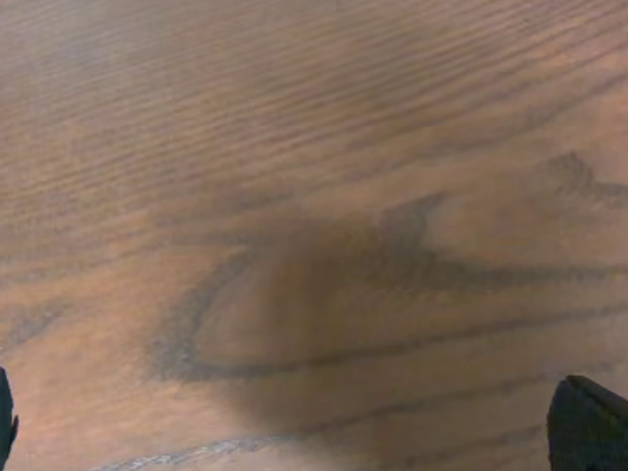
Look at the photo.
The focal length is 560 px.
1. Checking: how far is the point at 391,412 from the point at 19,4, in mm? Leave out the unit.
275
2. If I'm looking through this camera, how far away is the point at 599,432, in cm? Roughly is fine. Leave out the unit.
8
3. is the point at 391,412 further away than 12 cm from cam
yes
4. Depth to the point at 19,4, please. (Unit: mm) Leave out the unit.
281
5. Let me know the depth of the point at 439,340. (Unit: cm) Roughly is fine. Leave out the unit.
20
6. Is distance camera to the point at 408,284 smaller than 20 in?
yes
